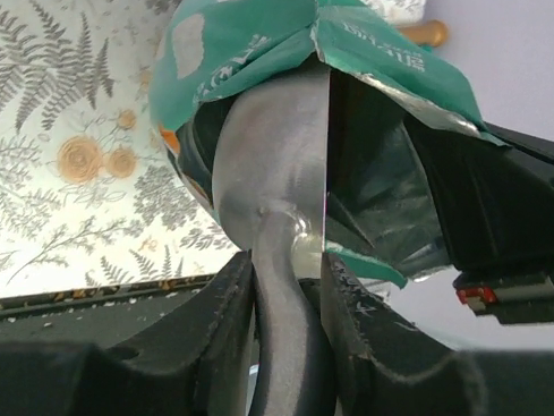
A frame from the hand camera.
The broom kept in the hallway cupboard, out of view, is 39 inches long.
Could you figure out which of the spot at <95, 298> and the steel scoop at <279, 161> is farther away?
spot at <95, 298>
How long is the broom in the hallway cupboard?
The broom is 39 inches long.
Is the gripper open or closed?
The gripper is closed around a handle.
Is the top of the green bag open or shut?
Open
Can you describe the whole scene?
A black gripper holds a grey metal scoop by its handle, with the scoop's head in the mouth of a green bag. A pale surface patterned with ferns and flowers is on the left, and another black object reaches in from the right. Part of a tan, wood-coloured object shows near the top right.
What depth does the camera see the spot at <189, 49> at? (in inches) Number only.
7.0
Quick one: depth of the spot at <221, 409>? (in inches) Number only.
3.3
